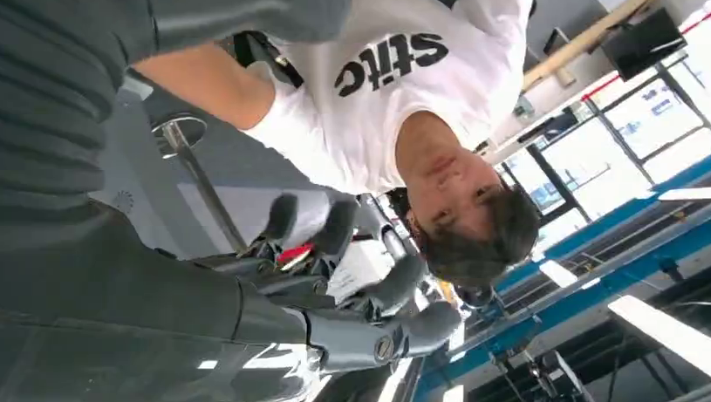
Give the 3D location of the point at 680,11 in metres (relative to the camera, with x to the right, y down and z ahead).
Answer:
(1.888, -1.102, 2.152)

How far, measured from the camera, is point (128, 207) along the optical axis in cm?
138.8

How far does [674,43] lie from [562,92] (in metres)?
0.65

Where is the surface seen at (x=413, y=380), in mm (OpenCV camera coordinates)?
(673, 2097, 4372)

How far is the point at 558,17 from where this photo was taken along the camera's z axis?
2374 millimetres

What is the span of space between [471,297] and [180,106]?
184.9cm

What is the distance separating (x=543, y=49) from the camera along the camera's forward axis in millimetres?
2409

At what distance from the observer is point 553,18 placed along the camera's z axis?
2385 mm

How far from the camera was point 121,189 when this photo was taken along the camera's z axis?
55.11 inches

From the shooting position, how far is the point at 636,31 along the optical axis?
2324 mm

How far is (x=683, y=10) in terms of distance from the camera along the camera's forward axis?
212.3 cm

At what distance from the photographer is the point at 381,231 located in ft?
6.41

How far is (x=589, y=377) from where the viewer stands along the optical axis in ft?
9.64

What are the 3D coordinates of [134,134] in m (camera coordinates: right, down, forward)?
(-0.873, -0.263, 1.497)
